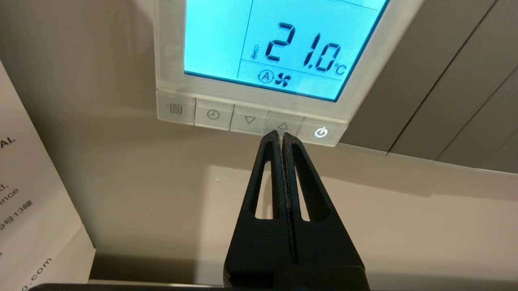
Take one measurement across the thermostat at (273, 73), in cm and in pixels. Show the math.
Real span ≈ 8.7 cm
Endpoints: (156, 73), (378, 73)
Span in pixels = 378 − 156 = 222 px
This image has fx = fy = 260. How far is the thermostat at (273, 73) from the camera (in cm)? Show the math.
Depth = focal length × real span ÷ span in pixels = 260 × 8.7 ÷ 222 = 10.2 cm
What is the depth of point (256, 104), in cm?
11.2
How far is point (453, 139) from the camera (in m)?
0.131
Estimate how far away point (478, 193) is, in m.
0.192
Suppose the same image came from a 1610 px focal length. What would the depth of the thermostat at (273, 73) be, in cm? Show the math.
Depth = focal length × real span ÷ span in pixels = 1610 × 8.7 ÷ 222 = 63.1 cm
